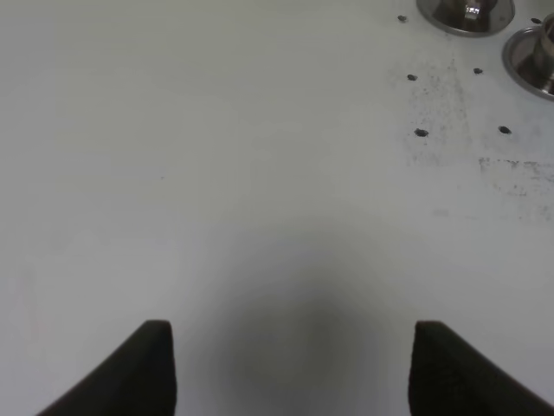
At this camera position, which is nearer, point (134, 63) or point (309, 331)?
point (309, 331)

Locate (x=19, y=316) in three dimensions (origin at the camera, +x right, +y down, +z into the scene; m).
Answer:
(-0.158, 0.063, 0.319)

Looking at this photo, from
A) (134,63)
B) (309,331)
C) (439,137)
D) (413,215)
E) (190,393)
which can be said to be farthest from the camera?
(134,63)

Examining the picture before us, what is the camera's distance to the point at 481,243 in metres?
0.365

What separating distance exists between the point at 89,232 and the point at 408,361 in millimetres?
221

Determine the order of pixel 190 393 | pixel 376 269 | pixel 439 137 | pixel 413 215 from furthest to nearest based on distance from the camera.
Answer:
pixel 439 137, pixel 413 215, pixel 376 269, pixel 190 393

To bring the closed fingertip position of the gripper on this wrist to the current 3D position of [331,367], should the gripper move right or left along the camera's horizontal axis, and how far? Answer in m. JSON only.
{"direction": "right", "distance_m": 0.026}

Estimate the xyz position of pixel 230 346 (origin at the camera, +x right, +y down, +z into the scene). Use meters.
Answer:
(-0.031, 0.080, 0.314)

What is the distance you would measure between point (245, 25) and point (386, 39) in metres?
0.131

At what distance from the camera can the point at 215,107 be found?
16.87 inches

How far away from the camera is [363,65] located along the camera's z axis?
466mm

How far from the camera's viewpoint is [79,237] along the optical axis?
35.2 cm

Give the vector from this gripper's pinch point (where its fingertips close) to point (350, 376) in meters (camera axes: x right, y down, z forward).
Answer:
(0.036, 0.066, 0.184)

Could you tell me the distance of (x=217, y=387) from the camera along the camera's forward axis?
0.984ft

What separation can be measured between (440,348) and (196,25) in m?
0.444

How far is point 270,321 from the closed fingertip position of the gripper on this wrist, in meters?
0.205

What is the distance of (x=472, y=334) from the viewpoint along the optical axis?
0.326 meters

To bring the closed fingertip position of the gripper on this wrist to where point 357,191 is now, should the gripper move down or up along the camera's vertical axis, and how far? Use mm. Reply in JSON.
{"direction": "up", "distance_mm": 44}

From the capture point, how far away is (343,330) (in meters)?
0.324

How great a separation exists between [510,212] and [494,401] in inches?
12.78

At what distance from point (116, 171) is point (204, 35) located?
0.549ft

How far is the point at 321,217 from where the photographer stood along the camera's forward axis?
0.371 metres

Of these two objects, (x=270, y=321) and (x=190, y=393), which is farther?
(x=270, y=321)

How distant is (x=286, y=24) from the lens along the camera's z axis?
49.3cm

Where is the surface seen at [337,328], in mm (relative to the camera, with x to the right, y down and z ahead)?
(34, 72, 324)

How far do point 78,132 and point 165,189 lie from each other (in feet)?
0.292

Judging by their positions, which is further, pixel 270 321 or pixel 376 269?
pixel 376 269
